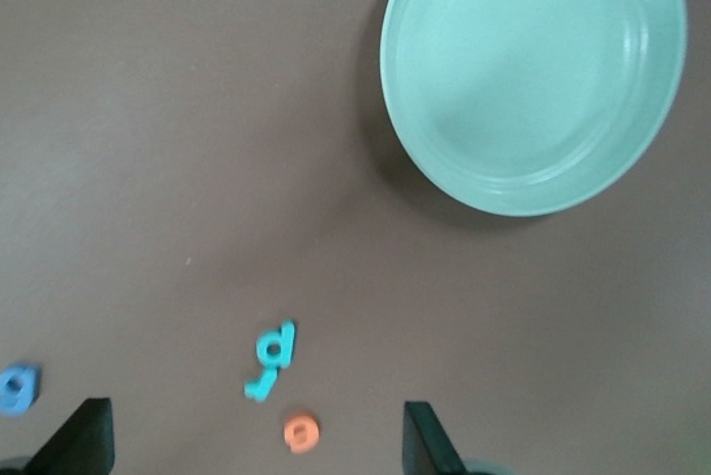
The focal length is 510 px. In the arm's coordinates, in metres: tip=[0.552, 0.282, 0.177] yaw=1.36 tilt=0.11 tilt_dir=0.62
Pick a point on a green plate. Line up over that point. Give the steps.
Green plate: pixel (535, 58)
Where the gripper would land: (256, 266)
Gap right in the picture: about 0.185 m
Gap up in the picture: about 0.137 m
Picture right, in the arm's axes = (cos(yaw), sin(yaw)) = (cos(1.36), sin(1.36)) = (0.209, 0.978)
Picture up, in the arm's axes = (-sin(yaw), cos(yaw)) = (-0.978, 0.209)
Move = gap right * picture right + gap up * picture up = 0.185 * (0.209, 0.978) + 0.137 * (-0.978, 0.209) = (-0.095, 0.210) m
Goal = tip + move = (0.552, 0.282) + (-0.095, 0.210) = (0.457, 0.492) m
Length of the move = sqrt((-0.095)^2 + 0.210^2) = 0.230 m
Lined up before moving (within 0.02 m)? 0.230 >= 0.02, so no
